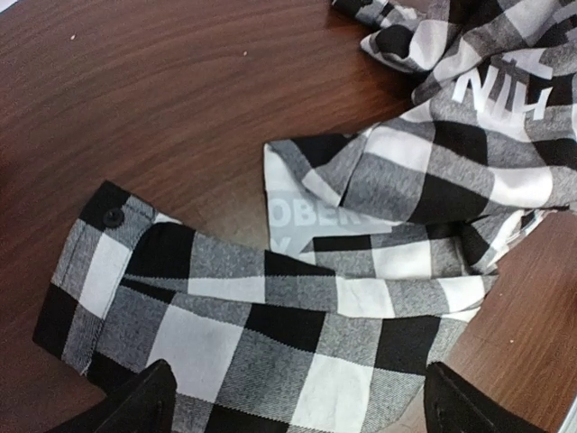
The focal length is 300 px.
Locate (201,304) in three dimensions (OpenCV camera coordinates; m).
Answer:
(-0.046, 0.038, 0.139)

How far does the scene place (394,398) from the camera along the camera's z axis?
142 mm

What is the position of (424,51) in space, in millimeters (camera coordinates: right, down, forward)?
(100, -135, 196)

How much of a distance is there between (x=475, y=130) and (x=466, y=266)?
92 millimetres

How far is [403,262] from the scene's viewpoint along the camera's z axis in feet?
0.585

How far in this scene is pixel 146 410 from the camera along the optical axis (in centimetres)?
6.6

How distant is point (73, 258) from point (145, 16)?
204 millimetres

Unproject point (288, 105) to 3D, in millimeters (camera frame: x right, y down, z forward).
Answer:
(-5, -82, 197)

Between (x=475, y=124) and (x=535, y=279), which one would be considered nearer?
(x=475, y=124)

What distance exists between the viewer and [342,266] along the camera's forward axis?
0.172 metres

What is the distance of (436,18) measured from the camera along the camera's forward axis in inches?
7.05

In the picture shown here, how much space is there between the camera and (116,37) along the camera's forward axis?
183 mm

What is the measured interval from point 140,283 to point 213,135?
0.098 meters

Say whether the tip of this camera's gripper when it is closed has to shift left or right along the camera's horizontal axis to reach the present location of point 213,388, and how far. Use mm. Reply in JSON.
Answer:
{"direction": "left", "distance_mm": 40}

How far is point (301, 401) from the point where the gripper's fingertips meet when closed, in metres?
0.049

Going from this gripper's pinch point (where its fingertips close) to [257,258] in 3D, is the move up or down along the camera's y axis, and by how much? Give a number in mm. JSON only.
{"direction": "up", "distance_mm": 36}

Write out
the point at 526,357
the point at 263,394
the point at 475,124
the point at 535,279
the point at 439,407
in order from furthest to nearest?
the point at 535,279 > the point at 526,357 > the point at 475,124 > the point at 263,394 > the point at 439,407

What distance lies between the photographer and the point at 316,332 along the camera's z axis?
14.5 cm

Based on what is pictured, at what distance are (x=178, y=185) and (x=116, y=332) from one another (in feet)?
0.290

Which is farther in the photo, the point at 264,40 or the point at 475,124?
the point at 264,40

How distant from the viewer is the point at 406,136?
15.7 cm

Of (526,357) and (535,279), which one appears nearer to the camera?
(526,357)

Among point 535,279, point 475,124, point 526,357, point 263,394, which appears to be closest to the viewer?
point 263,394

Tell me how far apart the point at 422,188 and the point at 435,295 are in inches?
2.59

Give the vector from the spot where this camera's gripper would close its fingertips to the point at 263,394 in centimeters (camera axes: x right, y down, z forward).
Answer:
(-1.6, 2.7, 3.6)

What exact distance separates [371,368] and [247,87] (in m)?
0.192

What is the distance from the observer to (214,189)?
16.9cm
